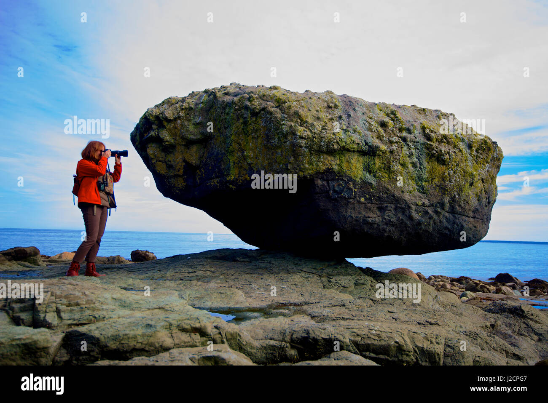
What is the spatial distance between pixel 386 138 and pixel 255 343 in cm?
484

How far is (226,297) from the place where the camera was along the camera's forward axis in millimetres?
5852

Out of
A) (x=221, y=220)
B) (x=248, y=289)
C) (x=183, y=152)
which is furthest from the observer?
(x=221, y=220)

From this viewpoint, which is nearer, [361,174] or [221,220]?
[361,174]

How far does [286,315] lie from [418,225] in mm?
3516

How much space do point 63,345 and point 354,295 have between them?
453 centimetres

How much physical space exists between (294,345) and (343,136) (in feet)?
13.4

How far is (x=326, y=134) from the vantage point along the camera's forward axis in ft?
22.0

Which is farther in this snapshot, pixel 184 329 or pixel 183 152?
pixel 183 152

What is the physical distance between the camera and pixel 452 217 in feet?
24.4

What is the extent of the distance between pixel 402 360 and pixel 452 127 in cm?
540

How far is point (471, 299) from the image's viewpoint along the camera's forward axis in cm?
919

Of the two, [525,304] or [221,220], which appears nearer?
[525,304]

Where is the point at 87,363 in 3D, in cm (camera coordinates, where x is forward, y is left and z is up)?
(340, 169, -146)

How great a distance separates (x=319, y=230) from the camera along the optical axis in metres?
7.28

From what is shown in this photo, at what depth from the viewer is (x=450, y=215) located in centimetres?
742

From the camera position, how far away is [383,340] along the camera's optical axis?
416 centimetres

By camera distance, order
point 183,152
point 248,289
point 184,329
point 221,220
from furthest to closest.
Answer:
point 221,220 → point 183,152 → point 248,289 → point 184,329

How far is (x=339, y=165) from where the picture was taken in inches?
270

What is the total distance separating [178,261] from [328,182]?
12.0 ft

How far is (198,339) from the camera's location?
3.73 metres

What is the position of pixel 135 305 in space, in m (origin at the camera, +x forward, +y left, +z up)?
(4.43, 1.64, -1.23)
